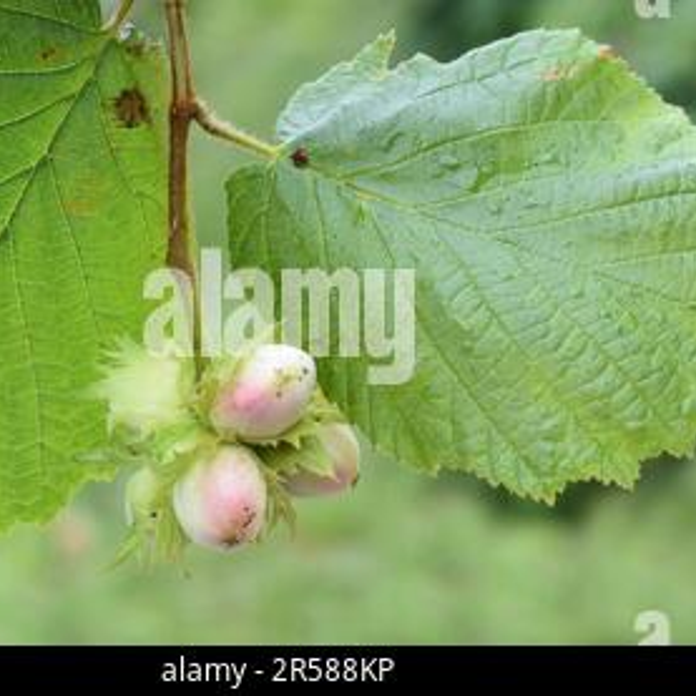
How much distance separates the camera from the hairy stem @ [232, 131]? Reply in plain English.
It's about 39.0 centimeters away.

Tell me how far into the scene the pink tinged nut husk @ [265, 393] sits, measured from the camera. Reply in plain English.
36.4 centimeters.

Depth to the surface at [265, 363], please. Reply in plain English.
Around 36.6 centimeters.

How far from the camera would you say the surface at [8, 152] is? Reply in plain English.
I'd estimate 39.8 centimeters.

